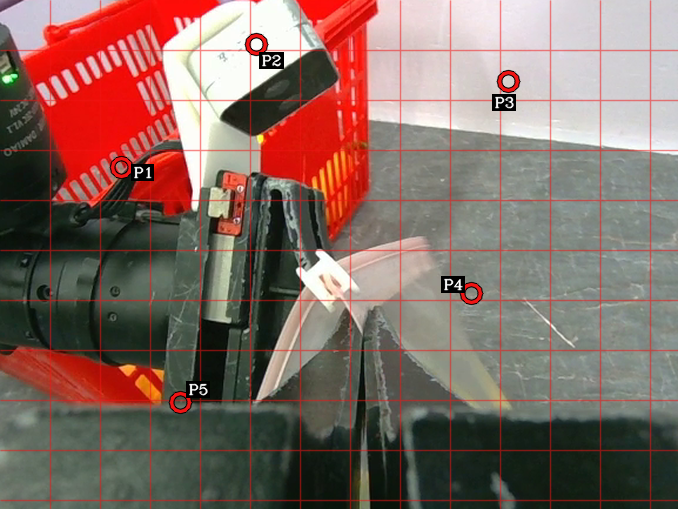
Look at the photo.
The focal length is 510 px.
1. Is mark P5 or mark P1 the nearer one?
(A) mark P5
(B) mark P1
(A) mark P5
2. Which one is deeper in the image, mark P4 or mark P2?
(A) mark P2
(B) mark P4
(B) mark P4
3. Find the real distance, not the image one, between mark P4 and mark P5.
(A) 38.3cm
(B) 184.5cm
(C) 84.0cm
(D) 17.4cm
(A) 38.3cm
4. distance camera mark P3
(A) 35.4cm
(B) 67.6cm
(B) 67.6cm
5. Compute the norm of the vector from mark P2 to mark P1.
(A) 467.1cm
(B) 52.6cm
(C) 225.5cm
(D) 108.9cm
(B) 52.6cm
